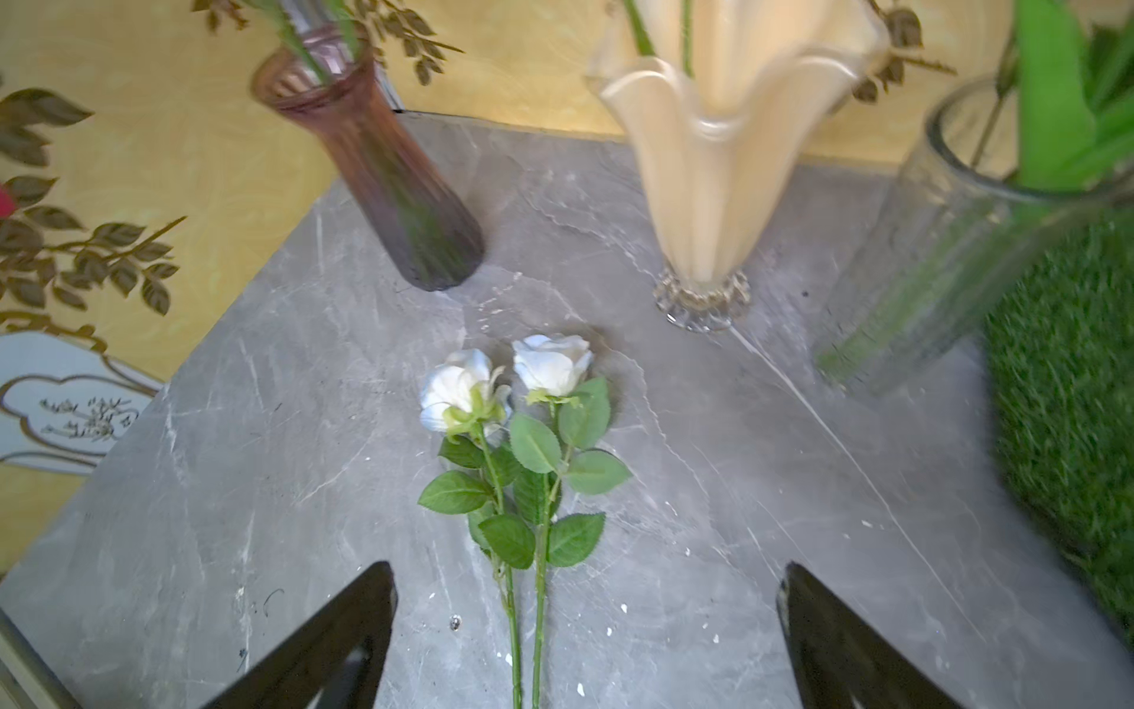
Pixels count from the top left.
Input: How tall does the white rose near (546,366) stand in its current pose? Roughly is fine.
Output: About 3 inches
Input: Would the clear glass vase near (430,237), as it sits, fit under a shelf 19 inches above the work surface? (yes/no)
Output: Yes
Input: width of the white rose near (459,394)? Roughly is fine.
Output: About 3 inches
